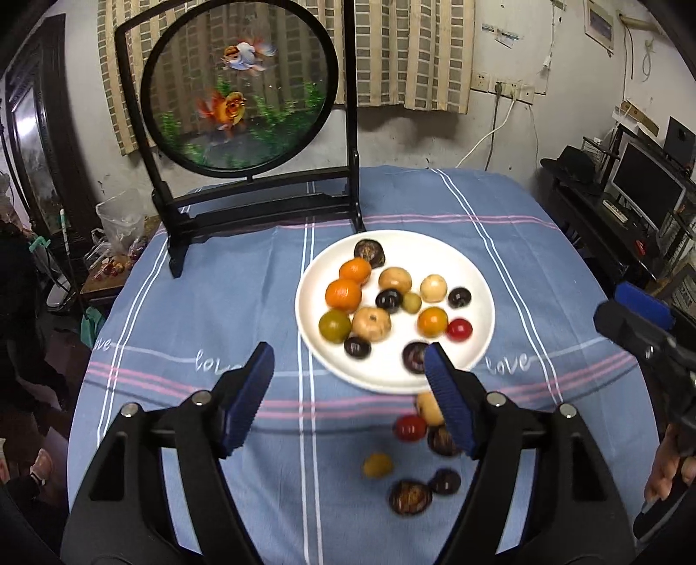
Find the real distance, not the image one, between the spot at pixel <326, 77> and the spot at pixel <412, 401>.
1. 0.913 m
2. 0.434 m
2. 0.434 m
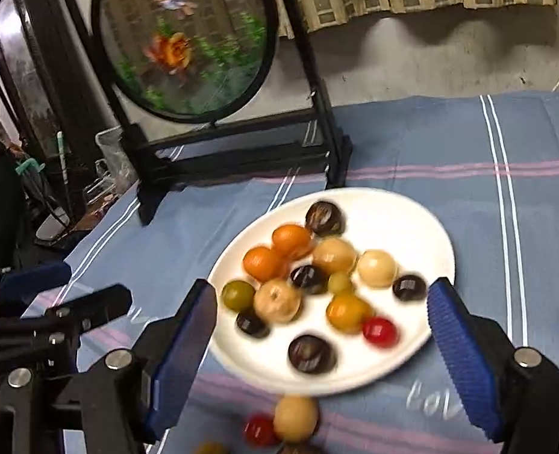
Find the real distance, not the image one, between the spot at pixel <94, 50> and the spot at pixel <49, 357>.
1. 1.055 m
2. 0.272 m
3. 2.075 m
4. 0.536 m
4. 0.536 m
